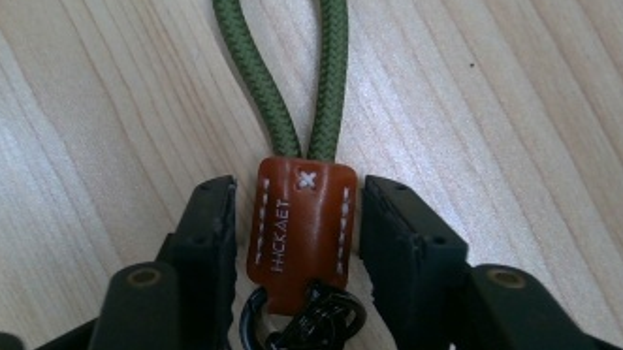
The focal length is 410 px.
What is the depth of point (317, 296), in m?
0.099
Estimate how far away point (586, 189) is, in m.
0.108
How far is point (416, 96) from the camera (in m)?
0.110
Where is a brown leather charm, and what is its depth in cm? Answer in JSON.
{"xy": [302, 219], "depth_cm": 9.8}
